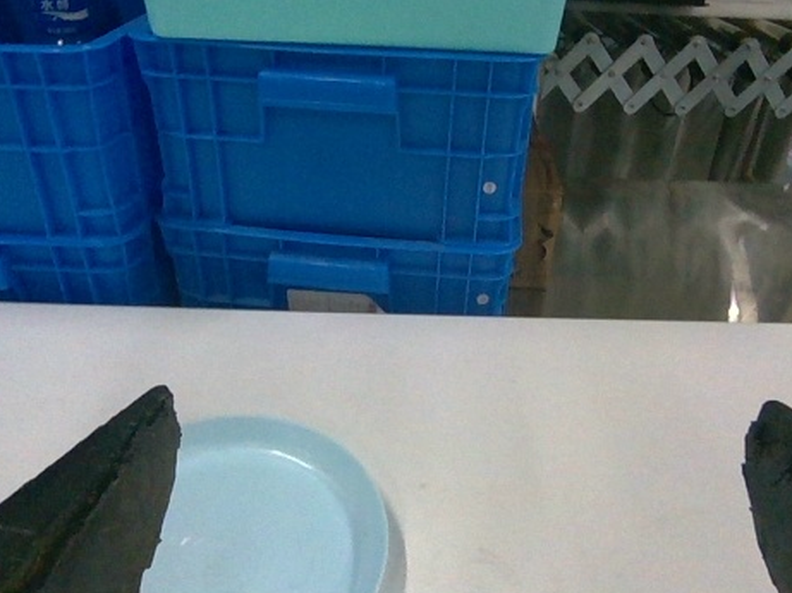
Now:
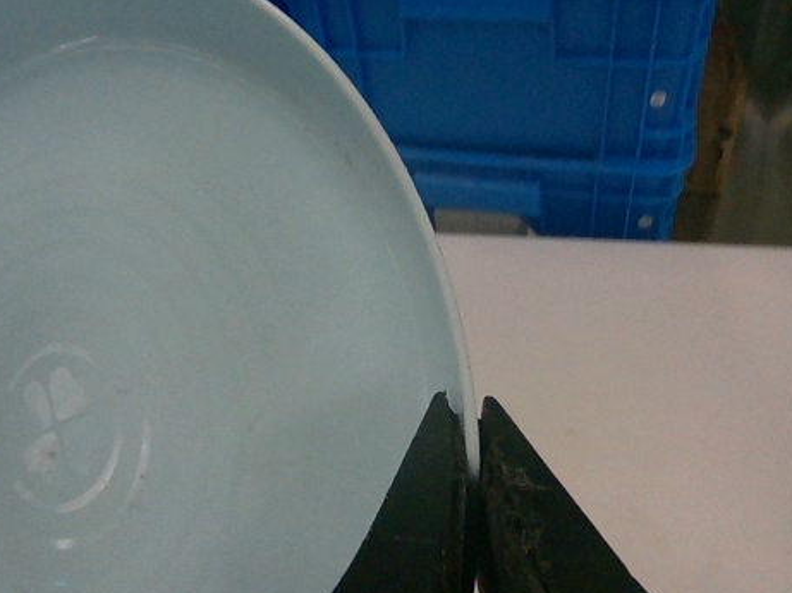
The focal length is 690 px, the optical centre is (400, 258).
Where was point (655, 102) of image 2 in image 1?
[487, 189]
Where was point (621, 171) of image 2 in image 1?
[460, 251]
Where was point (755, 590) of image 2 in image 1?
out of view
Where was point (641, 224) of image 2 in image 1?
[479, 301]
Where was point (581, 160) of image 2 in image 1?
[425, 241]
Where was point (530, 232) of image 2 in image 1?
[378, 311]
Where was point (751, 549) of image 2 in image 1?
[588, 577]
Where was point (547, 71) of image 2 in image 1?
[393, 159]
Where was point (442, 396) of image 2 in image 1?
on the gripper
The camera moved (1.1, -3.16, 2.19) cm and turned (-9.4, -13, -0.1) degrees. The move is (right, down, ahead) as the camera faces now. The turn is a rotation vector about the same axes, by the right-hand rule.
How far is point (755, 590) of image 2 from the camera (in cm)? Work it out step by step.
In image 1: out of view, so can't triangulate
Depth ~ 32.4 cm
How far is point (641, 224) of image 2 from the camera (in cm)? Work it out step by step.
In image 1: (479, 301)
Lens distortion: small
With the camera's turn undone = (479, 301) rotated by (9.4, 13, 0.1) degrees = (646, 187)
Parallax in y = 187 - 224 = -37 px
Pixels from centre = 187 - 258 = -71 px
Depth = (focal length * move down - pixels from centre * move ahead) / parallax = (690 * (-3.16) - (-71) * 2.19) / (-37) = (-2180.4 - (-155.49)) / (-37) = -2024.91 / (-37) = 54.7 cm
